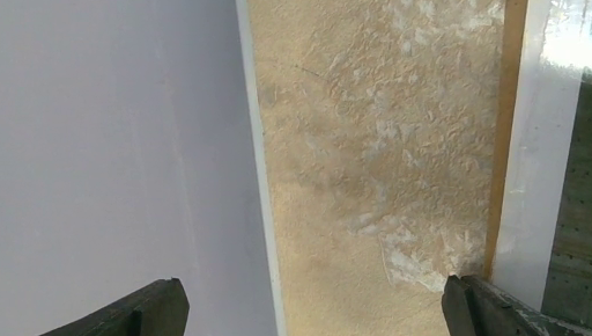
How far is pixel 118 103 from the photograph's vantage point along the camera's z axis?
0.19 meters

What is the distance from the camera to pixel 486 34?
4.86 inches

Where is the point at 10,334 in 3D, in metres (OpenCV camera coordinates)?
(-0.095, 0.056, 0.171)

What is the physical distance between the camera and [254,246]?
0.758 feet

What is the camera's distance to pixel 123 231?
0.20 meters

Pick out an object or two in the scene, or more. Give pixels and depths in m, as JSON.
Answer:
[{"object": "side wall", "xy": [34, 94], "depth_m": 0.164}]

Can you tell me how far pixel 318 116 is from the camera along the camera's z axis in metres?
0.16

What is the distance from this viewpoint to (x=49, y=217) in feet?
0.58

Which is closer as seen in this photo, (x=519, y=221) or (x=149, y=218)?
(x=519, y=221)

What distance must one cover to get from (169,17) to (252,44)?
0.04 m

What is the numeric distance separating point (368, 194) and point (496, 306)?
0.196ft

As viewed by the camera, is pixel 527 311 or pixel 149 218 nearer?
pixel 527 311

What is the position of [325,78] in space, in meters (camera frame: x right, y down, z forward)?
(0.010, -0.028, 0.159)

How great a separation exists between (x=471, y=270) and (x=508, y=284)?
0.01 metres

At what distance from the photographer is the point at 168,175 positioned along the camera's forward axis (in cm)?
20.9

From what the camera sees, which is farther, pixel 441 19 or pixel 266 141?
pixel 266 141

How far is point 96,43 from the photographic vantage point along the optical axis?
17.7cm
